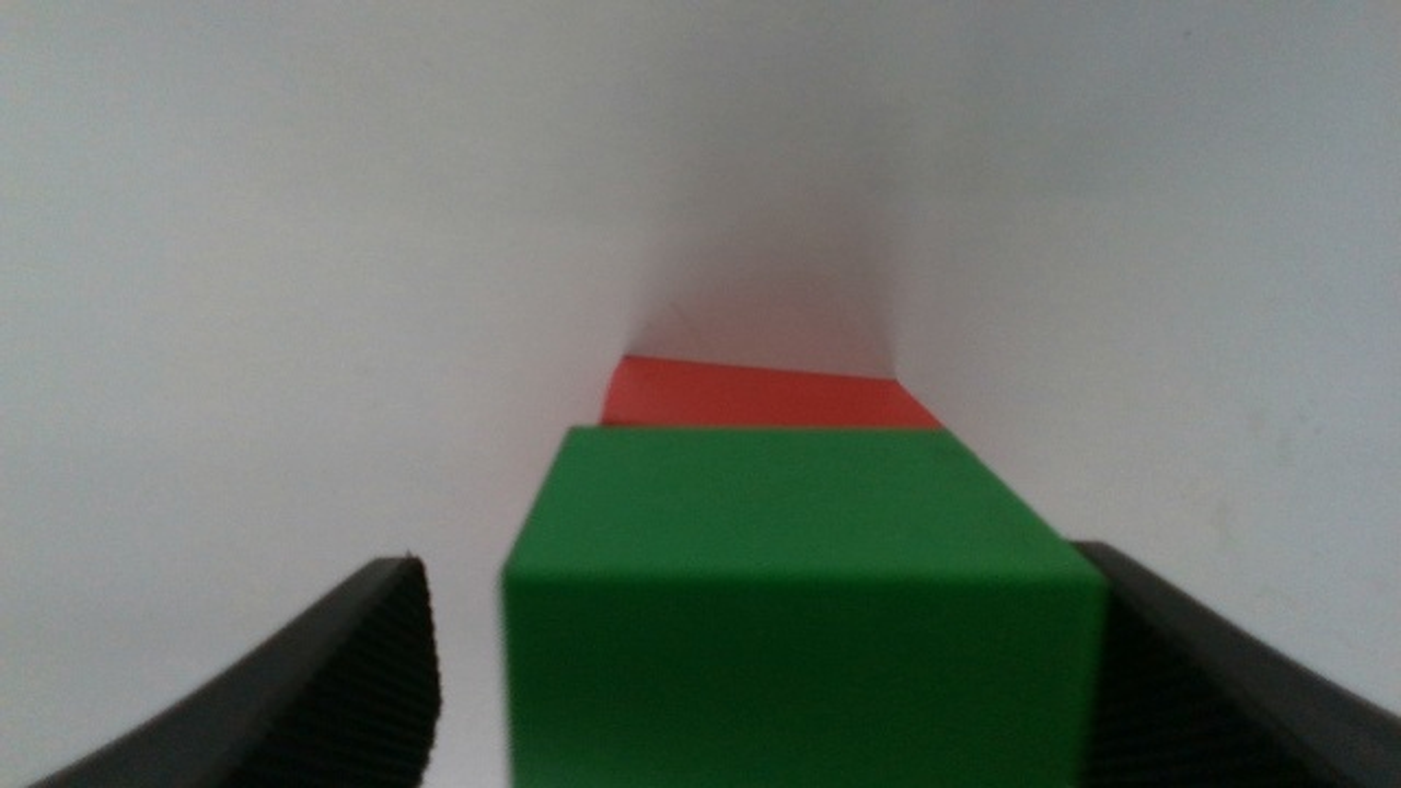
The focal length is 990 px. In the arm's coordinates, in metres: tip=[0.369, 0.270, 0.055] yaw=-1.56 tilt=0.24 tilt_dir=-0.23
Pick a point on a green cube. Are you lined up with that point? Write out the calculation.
Green cube: at (800, 592)
Where the gripper would land: (747, 666)
Offset right in the image ≈ 0.002 m
Offset up in the image ≈ 0.018 m
Image right, in the arm's axes = (cos(yaw), sin(yaw)) = (cos(-1.56), sin(-1.56)) = (0.011, -1.000)
Image up, in the arm's axes = (-sin(yaw), cos(yaw)) = (1.000, 0.011)
Move = offset right × image right + offset up × image up = 0.002 × (0.011, -1.000) + 0.018 × (1.000, 0.011) = (0.018, -0.002) m
Goal = tip + move = (0.369, 0.270) + (0.018, -0.002) = (0.387, 0.268) m
Distance to move = √(0.018² + (-0.002)²) = 0.018 m
Lined up (within 0.02 m)? 0.018 < 0.02, so yes
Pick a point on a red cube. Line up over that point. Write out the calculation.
Red cube: at (754, 395)
Where the gripper would land: (747, 666)
Offset right in the image ≈ 0.005 m
Offset up in the image ≈ 0.028 m
Image right, in the arm's axes = (cos(yaw), sin(yaw)) = (cos(-1.56), sin(-1.56)) = (0.011, -1.000)
Image up, in the arm's axes = (-sin(yaw), cos(yaw)) = (1.000, 0.011)
Move = offset right × image right + offset up × image up = 0.005 × (0.011, -1.000) + 0.028 × (1.000, 0.011) = (0.028, -0.005) m
Goal = tip + move = (0.369, 0.270) + (0.028, -0.005) = (0.397, 0.265) m
Distance to move = √(0.028² + (-0.005)²) = 0.028 m
Lined up before the move (within 0.02 m)? 0.028 ≥ 0.02, so no
